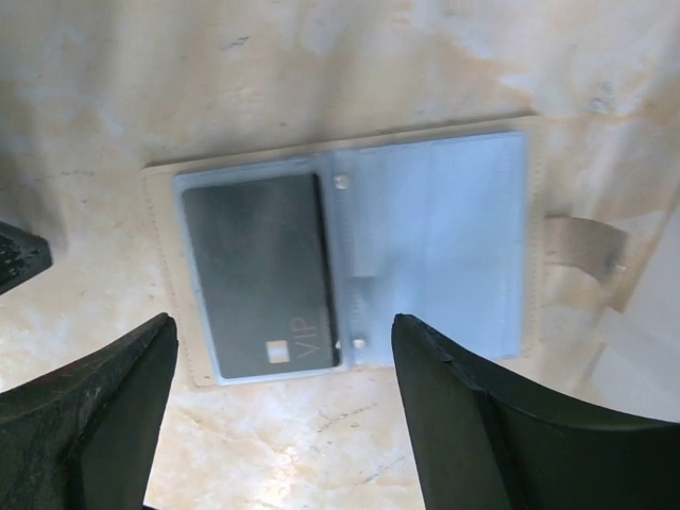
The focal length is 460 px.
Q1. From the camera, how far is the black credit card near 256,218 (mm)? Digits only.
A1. 190

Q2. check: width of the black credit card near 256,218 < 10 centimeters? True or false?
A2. True.

